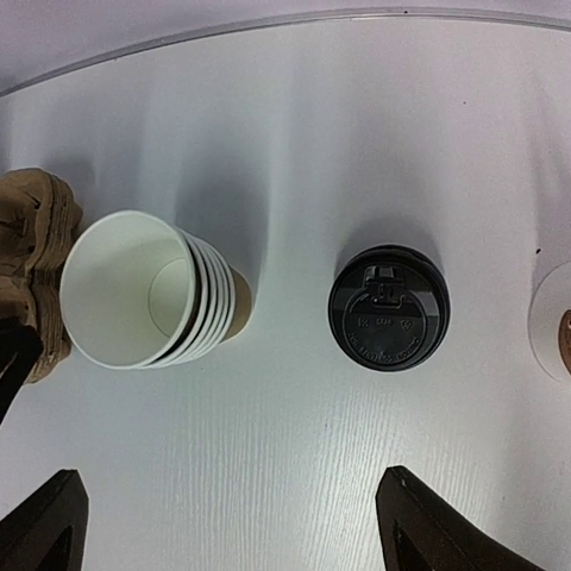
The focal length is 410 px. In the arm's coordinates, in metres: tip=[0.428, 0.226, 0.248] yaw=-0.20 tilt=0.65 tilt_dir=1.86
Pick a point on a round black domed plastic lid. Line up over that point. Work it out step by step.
Round black domed plastic lid: at (388, 307)
Going straight down, the gripper lands at: (334, 377)
Gap right in the picture ≈ 0.044 m
Gap up in the picture ≈ 0.055 m
Picture right, in the arm's axes = (cos(yaw), sin(yaw)) = (cos(-0.20), sin(-0.20)) = (0.980, -0.199)
Picture up, in the arm's axes = (-sin(yaw), cos(yaw)) = (0.199, 0.980)
Move = gap right · picture right + gap up · picture up = 0.044 · (0.980, -0.199) + 0.055 · (0.199, 0.980) = (0.054, 0.045) m
Goal = tip + move = (0.428, 0.226) + (0.054, 0.045) = (0.482, 0.271) m
Distance to move = √(0.054² + 0.045²) = 0.070 m
Lined up already (within 0.02 m)? 0.070 ≥ 0.02, so no
